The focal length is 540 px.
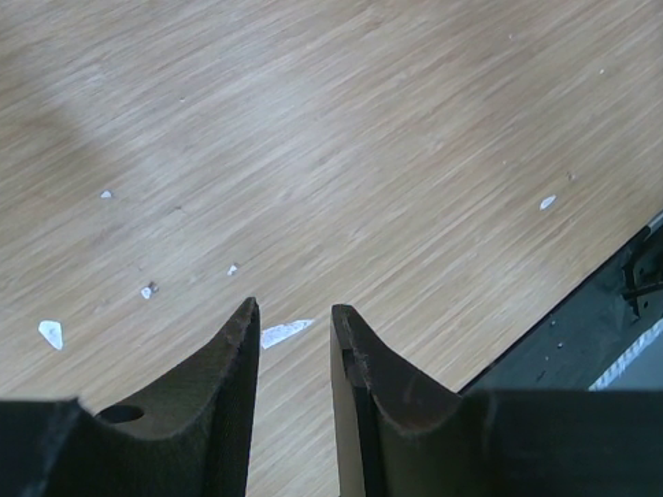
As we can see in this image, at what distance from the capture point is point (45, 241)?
0.782 ft

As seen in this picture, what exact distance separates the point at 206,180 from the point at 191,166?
1.0 cm

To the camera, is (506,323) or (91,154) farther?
(506,323)

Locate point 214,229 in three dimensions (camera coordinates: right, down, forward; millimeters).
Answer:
(-61, -10, 280)

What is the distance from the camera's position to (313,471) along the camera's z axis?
0.363m

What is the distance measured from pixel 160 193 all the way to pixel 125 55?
0.214 ft

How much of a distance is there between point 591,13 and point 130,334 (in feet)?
1.222

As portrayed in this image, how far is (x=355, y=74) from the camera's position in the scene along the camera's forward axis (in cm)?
29.8

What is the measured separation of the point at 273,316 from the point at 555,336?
10.66 inches

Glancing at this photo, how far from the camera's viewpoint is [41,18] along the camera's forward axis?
0.215m

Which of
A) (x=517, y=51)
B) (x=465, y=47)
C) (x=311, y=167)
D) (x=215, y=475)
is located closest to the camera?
(x=215, y=475)

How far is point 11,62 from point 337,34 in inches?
6.21

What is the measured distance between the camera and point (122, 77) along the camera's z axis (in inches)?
9.32

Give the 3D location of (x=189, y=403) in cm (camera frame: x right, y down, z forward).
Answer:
(-2.0, 2.2, 7.6)

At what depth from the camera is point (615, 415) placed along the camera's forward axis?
0.034 metres

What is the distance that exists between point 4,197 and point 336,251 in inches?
6.93

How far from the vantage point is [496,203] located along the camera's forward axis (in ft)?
1.263

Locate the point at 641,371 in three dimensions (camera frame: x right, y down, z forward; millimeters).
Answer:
(314, 125, 555)

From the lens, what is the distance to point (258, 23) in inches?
10.32

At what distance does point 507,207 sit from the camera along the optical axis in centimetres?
39.1

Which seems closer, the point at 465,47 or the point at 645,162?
the point at 465,47

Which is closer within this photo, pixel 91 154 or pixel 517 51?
pixel 91 154

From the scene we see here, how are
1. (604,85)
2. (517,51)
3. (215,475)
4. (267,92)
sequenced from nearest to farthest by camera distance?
(215,475) < (267,92) < (517,51) < (604,85)
